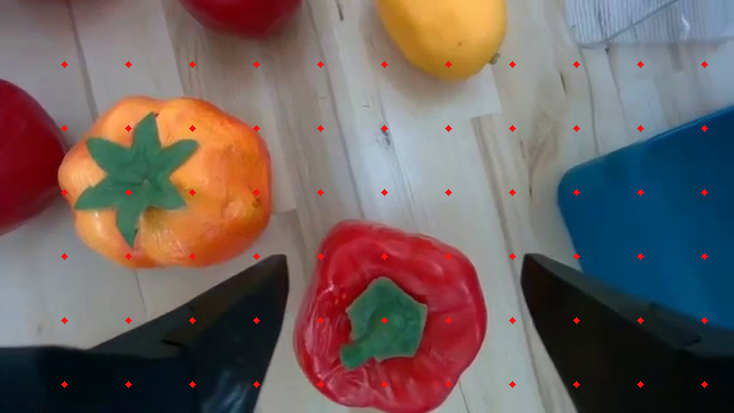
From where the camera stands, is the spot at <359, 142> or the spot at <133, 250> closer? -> the spot at <133, 250>
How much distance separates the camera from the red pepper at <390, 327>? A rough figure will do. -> ~13 centimetres
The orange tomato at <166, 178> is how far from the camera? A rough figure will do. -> ~13 centimetres
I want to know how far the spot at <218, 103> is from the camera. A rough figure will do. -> ~20 centimetres
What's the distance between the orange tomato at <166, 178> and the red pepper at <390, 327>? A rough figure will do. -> ~10 centimetres
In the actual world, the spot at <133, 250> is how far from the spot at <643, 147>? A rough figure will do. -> ~22 centimetres
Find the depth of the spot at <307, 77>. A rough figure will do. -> ~21 centimetres
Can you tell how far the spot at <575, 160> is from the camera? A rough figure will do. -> ~23 centimetres
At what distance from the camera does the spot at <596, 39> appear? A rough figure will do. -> ~23 centimetres
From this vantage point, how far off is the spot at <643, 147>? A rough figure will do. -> ~16 centimetres
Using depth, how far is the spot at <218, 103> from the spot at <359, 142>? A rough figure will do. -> ~8 centimetres
